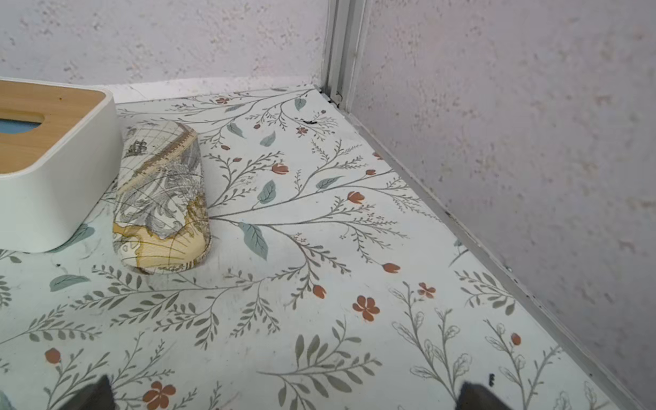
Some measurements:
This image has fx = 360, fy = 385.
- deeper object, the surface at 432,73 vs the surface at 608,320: The surface at 432,73.
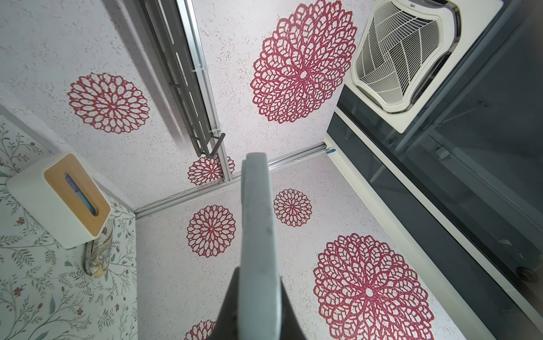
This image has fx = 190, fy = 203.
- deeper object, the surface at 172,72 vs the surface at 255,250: The surface at 172,72.
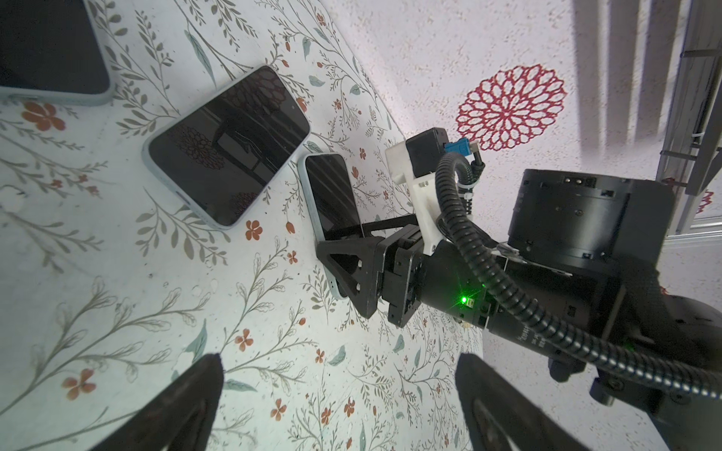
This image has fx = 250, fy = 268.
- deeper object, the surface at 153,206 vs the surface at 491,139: The surface at 491,139.
